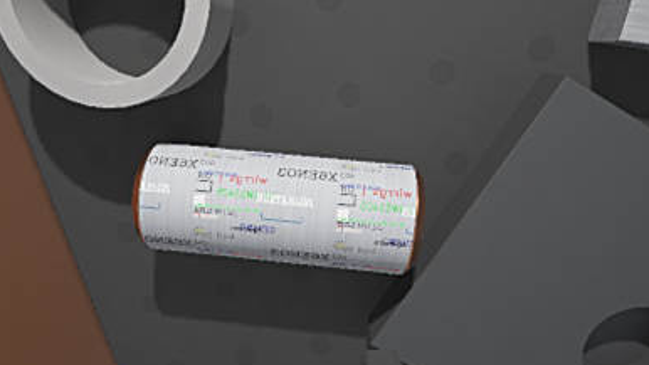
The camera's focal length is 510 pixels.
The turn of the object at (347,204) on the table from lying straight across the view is 5°.
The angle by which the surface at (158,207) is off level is 6°.
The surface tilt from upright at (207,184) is 55°.
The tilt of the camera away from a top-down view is 15°.
